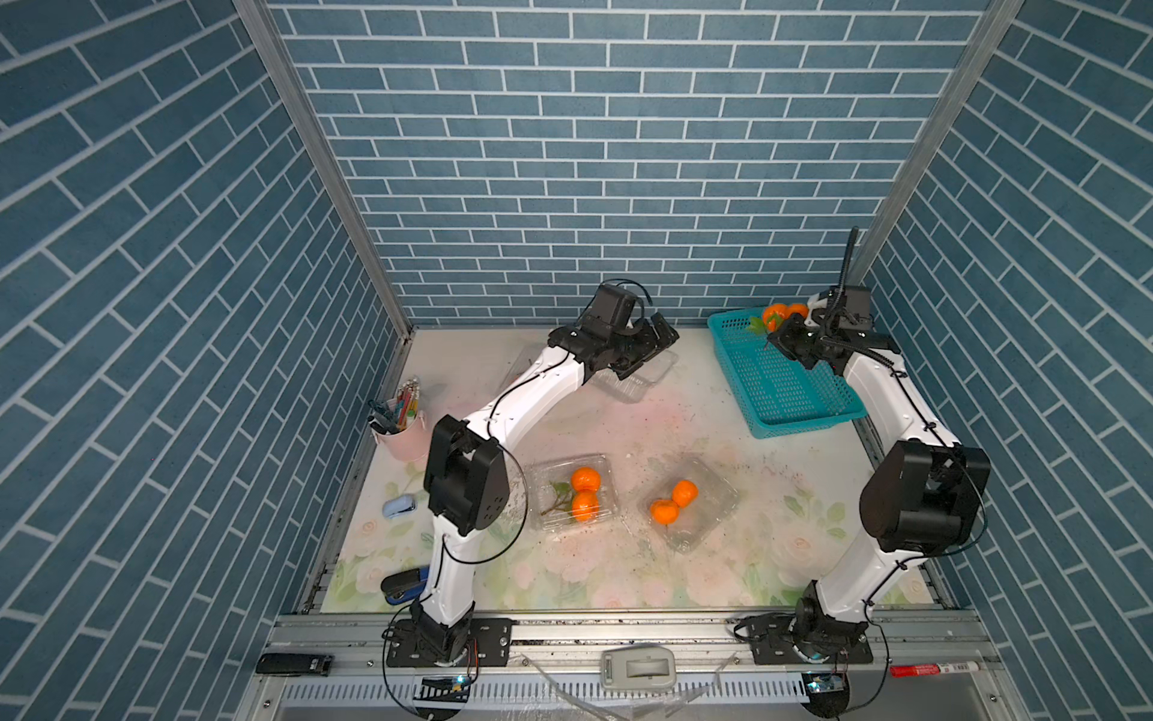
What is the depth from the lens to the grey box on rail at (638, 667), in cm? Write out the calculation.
Actual size ≈ 11.9 cm
Edges: (600, 667), (677, 667)
Apparent size = 677 - 600 = 77 px
Focal length ≈ 440 px
Distance from the camera = focal length * actual size / apparent size = 440 * 11.9 / 77 = 68.0 cm
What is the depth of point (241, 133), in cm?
70.0
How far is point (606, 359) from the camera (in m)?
0.676
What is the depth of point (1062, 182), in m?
0.634
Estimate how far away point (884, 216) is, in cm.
99.4
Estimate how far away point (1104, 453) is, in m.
0.583
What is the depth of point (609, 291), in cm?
67.3
